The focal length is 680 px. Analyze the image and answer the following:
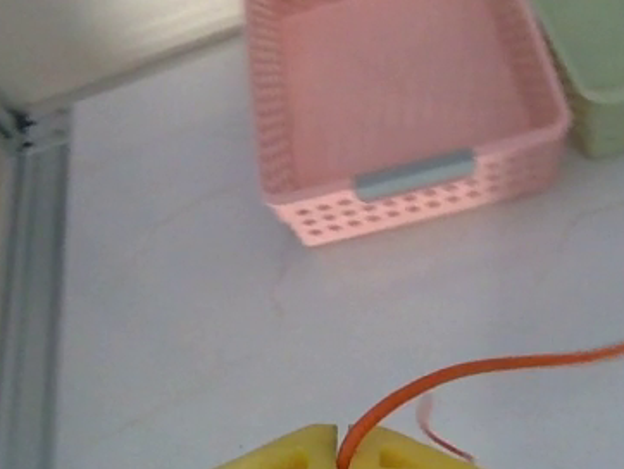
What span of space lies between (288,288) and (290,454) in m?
0.43

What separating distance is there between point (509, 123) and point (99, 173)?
0.37 m

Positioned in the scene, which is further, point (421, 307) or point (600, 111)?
point (421, 307)

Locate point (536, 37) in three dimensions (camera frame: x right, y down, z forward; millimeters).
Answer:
(155, -136, 456)

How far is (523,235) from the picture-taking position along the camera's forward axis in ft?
1.57

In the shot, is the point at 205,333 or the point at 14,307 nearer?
the point at 205,333

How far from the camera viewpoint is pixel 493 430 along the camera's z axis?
0.42m

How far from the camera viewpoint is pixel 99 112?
2.212 ft

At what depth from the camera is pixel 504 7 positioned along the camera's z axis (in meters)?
0.53

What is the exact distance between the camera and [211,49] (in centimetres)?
68.5

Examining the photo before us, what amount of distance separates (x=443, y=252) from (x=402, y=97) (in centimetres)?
15.1

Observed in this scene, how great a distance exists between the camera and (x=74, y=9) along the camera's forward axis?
0.65 metres

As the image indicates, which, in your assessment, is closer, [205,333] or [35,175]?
[205,333]

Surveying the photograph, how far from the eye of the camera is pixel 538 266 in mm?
464

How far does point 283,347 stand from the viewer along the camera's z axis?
0.49 meters

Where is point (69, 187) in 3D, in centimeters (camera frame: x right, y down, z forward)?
(-22.4, -4.4, 63.3)

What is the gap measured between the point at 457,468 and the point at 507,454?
0.36 meters

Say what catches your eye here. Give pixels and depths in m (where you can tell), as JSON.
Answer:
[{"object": "orange cable", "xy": [557, 357]}, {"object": "pink basket", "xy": [505, 168], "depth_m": 0.453}]
